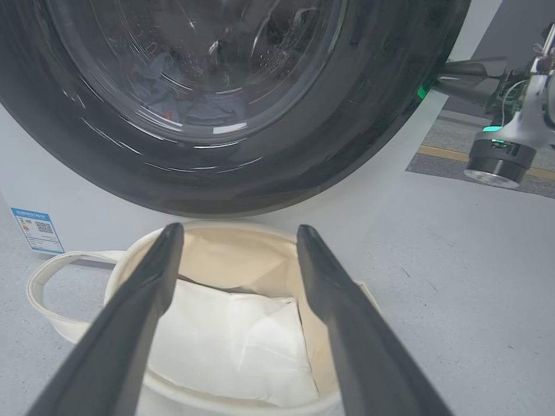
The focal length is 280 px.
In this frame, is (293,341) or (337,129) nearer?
(337,129)

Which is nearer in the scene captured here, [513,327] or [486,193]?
[513,327]

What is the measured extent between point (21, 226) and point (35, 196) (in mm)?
103

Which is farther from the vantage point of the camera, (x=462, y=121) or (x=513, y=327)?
(x=462, y=121)

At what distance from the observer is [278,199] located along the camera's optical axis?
1.312ft

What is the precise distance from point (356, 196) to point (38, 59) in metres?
0.458

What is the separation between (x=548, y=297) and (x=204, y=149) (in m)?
1.050

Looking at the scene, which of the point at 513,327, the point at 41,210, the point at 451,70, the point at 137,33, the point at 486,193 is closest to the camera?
the point at 451,70

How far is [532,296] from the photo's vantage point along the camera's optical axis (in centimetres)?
83.3

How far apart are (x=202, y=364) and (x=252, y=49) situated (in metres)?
0.449

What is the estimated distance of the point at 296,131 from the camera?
14.52 inches

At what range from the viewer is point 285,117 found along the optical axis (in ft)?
1.242

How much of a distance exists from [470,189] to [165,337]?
52.77 inches

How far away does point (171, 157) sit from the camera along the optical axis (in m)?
0.380

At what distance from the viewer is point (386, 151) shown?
0.408 meters

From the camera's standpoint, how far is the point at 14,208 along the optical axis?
0.458 m

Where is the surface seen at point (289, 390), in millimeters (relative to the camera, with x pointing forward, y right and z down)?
(389, 18, 260)

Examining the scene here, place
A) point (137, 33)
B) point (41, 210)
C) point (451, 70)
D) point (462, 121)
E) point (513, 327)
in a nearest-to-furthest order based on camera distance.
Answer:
point (451, 70)
point (137, 33)
point (41, 210)
point (513, 327)
point (462, 121)

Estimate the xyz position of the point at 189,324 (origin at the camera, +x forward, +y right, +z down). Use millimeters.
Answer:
(432, -142, 188)

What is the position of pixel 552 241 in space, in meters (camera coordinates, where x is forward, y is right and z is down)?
(1.081, 1.011, 0.125)

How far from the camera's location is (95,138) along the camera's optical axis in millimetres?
350

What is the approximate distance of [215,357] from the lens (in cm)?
42.3

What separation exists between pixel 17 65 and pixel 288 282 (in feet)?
1.634
